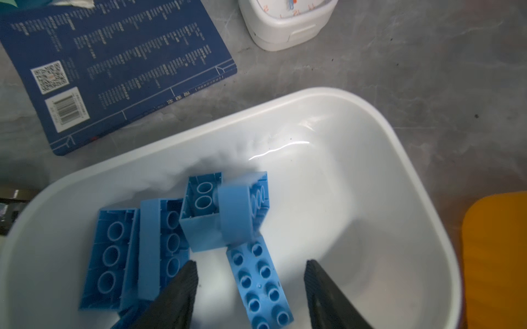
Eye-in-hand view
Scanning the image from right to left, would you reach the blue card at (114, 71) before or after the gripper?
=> after
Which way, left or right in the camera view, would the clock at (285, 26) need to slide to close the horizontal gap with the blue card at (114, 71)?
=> left
